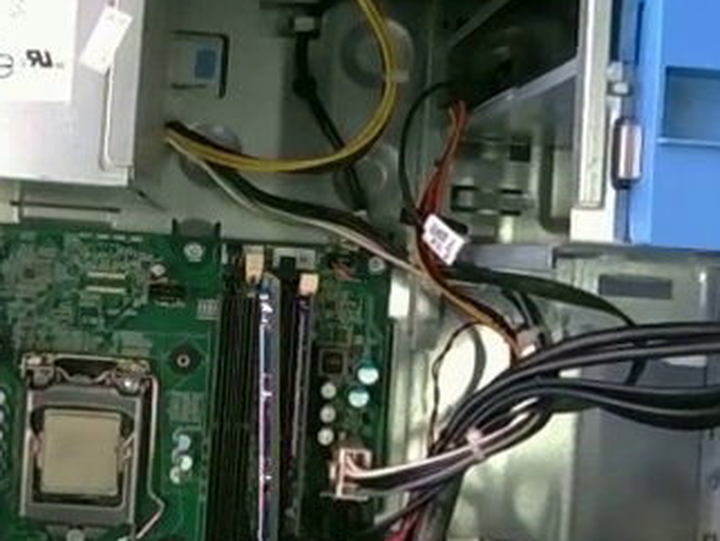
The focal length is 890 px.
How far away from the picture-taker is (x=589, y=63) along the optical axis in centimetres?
21.6

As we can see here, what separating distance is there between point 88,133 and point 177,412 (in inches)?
6.66

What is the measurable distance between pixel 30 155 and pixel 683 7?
0.509 feet

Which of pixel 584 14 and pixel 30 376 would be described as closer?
pixel 584 14

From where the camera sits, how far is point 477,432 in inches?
11.82

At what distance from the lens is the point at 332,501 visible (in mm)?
346

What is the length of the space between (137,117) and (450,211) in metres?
0.18

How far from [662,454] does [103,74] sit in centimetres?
29.7

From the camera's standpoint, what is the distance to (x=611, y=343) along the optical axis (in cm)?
29.4

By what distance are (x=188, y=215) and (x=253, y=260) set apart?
0.04 metres

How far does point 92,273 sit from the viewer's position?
34.1cm

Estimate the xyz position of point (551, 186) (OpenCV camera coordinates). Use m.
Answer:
(0.077, -0.035, 0.378)

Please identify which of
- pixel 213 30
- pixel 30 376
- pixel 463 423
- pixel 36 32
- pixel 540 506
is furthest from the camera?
pixel 540 506

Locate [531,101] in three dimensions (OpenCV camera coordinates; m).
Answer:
(0.051, -0.051, 0.278)

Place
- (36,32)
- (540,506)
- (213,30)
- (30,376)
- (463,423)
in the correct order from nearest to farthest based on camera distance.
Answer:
1. (36,32)
2. (463,423)
3. (30,376)
4. (213,30)
5. (540,506)

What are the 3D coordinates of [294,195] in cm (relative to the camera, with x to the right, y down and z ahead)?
(-2.7, -3.0, 35.8)

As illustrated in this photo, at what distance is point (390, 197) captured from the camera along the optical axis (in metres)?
0.37

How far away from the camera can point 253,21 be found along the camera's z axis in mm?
359

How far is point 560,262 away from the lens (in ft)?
1.01

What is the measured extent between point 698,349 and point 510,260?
0.07 metres

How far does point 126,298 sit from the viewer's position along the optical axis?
1.125ft

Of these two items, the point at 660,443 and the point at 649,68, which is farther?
the point at 660,443

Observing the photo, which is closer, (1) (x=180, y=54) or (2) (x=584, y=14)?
(2) (x=584, y=14)
